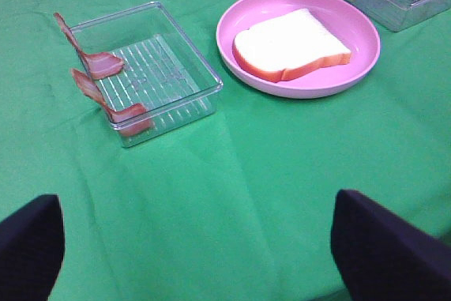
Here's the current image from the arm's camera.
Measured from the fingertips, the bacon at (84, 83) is 30cm away.
